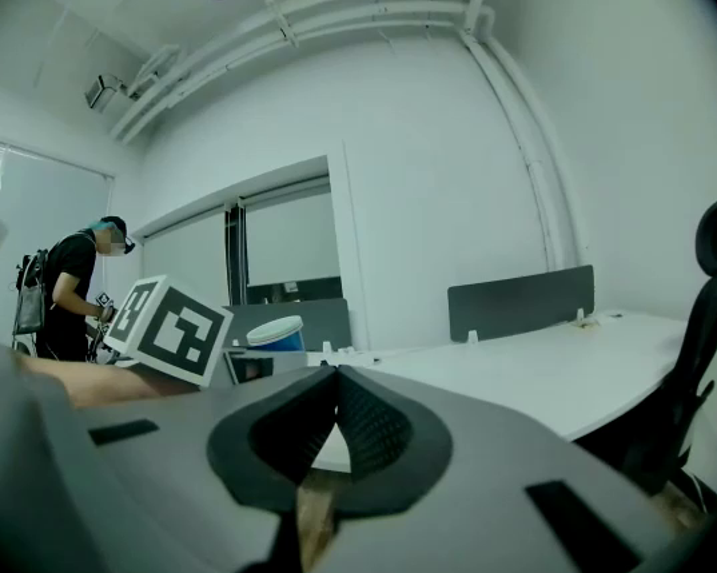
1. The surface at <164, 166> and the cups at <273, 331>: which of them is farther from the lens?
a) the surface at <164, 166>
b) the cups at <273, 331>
a
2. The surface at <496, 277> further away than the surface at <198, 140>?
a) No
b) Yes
a
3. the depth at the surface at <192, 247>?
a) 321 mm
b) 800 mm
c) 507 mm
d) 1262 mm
d
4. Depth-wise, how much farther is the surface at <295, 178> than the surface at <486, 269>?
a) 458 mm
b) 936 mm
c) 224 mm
c
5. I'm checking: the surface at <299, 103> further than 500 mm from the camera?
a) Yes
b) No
a
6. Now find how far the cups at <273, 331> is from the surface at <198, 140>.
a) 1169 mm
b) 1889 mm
b
